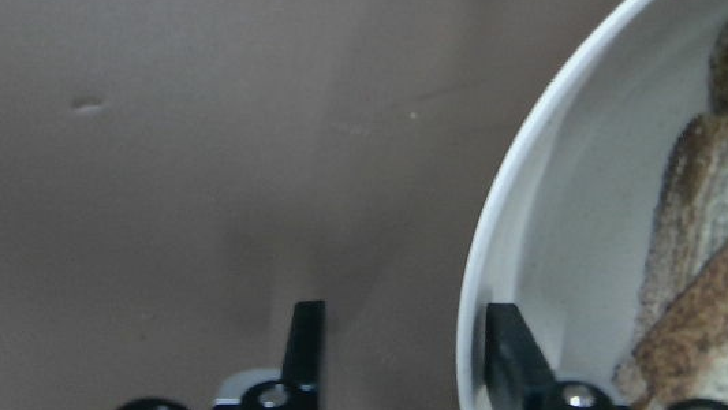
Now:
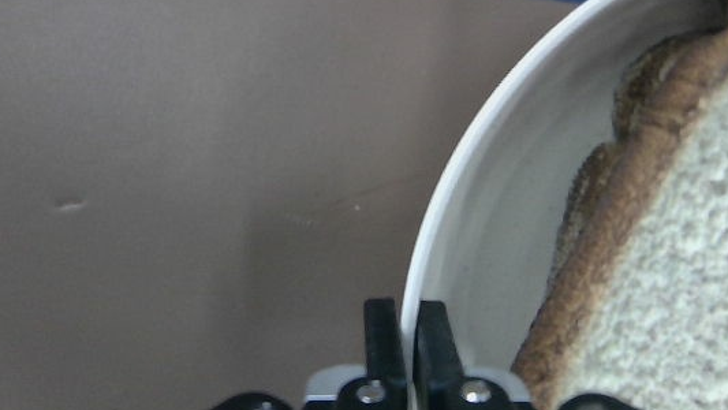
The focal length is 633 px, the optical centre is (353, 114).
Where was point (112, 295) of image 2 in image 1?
[137, 210]
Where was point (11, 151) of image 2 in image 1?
[21, 42]
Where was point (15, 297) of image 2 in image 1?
[31, 209]
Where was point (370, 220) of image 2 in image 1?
[427, 130]
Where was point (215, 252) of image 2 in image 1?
[251, 163]
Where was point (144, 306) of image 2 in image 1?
[172, 223]
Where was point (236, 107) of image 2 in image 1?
out of view
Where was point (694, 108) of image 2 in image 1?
out of view
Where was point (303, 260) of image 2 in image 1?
[350, 174]
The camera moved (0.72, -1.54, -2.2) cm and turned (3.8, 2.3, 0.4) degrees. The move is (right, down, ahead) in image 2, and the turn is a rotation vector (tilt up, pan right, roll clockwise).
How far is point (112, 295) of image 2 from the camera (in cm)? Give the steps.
Match in image 1: (137, 210)
Lens distortion: small
With the camera's turn undone = (137, 210) rotated by (-3.8, -2.3, -0.4) degrees = (106, 257)
Shift in y = 257 − 295 = -38 px
Pixels from centre = 257 − 114 = 143 px
Depth = (focal length × move down − pixels from centre × move ahead) ÷ shift = (633 × (-1.54) − 143 × (-2.2)) ÷ (-38) = (-974.82 − (-314.6)) ÷ (-38) = -660.22 ÷ (-38) = 17.4 cm
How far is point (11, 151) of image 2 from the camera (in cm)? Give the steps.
Match in image 1: (21, 42)
Lens distortion: small
With the camera's turn undone = (21, 42) rotated by (-3.8, -2.3, -0.4) degrees = (-11, 86)
Shift in y = 86 − 151 = -65 px
Pixels from centre = 86 − 114 = -28 px
Depth = (focal length × move down − pixels from centre × move ahead) ÷ shift = (633 × (-1.54) − (-28) × (-2.2)) ÷ (-65) = (-974.82 − 61.6) ÷ (-65) = -1036.42 ÷ (-65) = 15.9 cm
